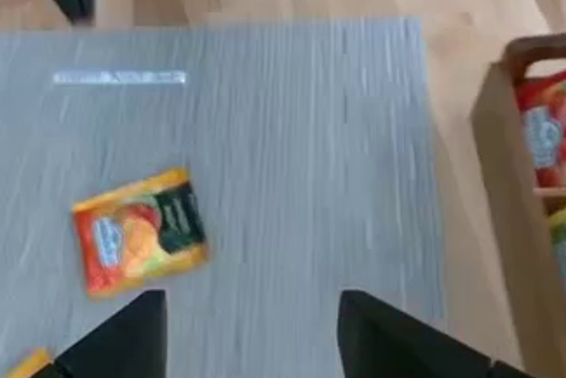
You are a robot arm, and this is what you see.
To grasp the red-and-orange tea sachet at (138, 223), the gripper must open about 7.4 cm.
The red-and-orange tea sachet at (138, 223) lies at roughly 34.4 cm from the camera.
